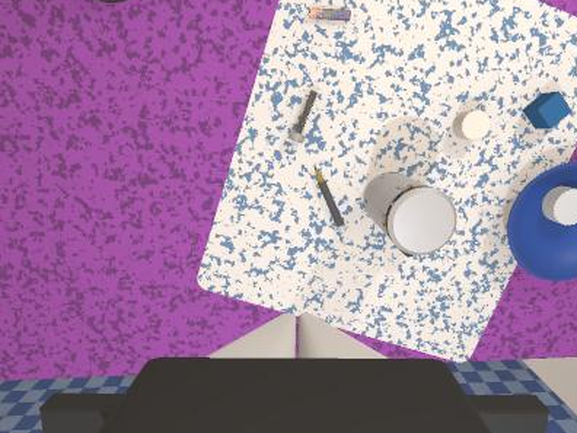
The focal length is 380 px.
(1) Between the bowl near [566, 244] and the battery near [330, 13], which is at greater depth?
Solution: the bowl
(2) Camera distance of the pen near [330, 201]? Report lengths in cm.
Solution: 45.7 centimeters
(3) For the can near [410, 213] and the cap near [566, 204], whose distance to the camera is larger?
Solution: the cap
